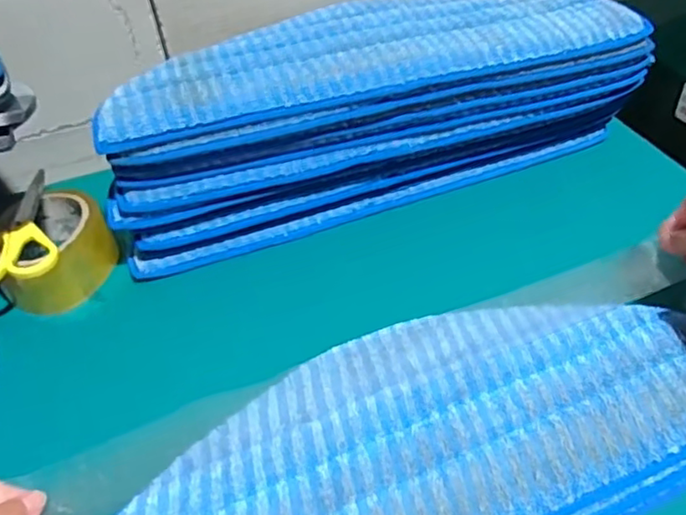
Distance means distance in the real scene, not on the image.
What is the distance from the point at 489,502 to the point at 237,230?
330 millimetres

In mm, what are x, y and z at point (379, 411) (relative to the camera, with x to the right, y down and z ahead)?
(25, 102, 408)

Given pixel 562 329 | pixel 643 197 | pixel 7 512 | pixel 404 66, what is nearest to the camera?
pixel 7 512

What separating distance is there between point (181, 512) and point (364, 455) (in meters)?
0.115

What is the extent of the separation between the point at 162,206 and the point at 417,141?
0.238 metres

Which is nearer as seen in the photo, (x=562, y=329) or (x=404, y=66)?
(x=562, y=329)

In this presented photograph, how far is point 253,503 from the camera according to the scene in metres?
0.375

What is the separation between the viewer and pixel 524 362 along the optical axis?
430mm

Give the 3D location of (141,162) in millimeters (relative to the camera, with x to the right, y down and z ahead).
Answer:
(-164, -78, 506)

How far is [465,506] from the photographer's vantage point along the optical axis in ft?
1.185

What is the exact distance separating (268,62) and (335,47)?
0.201 feet

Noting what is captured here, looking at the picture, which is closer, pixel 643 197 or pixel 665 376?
pixel 665 376

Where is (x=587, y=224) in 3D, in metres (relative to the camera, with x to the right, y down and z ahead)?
(0.299, -0.041, 0.728)

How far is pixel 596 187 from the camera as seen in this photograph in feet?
2.332

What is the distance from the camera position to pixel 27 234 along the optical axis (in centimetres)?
53.0

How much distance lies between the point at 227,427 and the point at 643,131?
0.683 m

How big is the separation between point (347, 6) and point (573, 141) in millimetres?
283

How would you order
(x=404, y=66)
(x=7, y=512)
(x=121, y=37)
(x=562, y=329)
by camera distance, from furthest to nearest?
1. (x=121, y=37)
2. (x=404, y=66)
3. (x=562, y=329)
4. (x=7, y=512)

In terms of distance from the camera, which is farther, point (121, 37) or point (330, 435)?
point (121, 37)

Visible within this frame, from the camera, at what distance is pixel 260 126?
515 mm

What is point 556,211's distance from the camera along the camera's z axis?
74.8 centimetres

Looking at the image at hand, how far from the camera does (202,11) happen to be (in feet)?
2.001

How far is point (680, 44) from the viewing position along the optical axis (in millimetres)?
704
